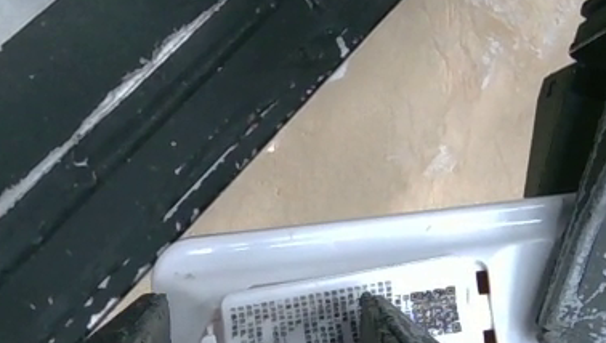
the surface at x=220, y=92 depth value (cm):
31.6
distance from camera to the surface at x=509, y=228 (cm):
16.3
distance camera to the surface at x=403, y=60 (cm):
35.0
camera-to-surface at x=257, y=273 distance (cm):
15.8
